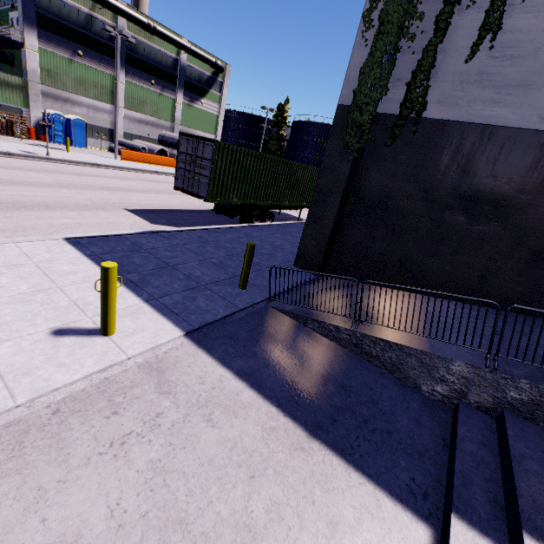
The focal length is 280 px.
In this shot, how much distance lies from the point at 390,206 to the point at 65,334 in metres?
7.97

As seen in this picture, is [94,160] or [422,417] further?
[94,160]

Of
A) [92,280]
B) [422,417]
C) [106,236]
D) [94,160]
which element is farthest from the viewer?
[94,160]

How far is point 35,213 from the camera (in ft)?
30.3

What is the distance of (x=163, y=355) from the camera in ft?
14.1

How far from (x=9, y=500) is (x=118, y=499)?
0.85 metres

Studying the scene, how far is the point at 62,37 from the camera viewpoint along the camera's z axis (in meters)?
26.7

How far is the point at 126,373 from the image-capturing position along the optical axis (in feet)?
12.6

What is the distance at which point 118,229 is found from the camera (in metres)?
9.66

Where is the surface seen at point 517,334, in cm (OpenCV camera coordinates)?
(488, 124, 554)

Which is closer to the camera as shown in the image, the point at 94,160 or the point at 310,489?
the point at 310,489

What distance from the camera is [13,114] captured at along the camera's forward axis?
2615 centimetres

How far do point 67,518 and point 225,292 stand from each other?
456 centimetres

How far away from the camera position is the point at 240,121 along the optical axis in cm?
6475

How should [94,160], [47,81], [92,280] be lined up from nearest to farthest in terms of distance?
[92,280] < [94,160] < [47,81]

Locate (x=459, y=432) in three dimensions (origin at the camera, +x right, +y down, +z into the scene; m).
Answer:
(2.63, 2.25, 3.91)

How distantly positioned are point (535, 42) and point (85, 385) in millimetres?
10223

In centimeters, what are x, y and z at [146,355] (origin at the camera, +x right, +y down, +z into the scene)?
(-192, 127, 423)

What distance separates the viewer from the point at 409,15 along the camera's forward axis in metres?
6.41

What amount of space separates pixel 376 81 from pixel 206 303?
22.5 feet

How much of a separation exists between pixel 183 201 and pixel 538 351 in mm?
16327

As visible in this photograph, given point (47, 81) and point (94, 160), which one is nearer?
point (94, 160)

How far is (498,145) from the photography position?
6.35m
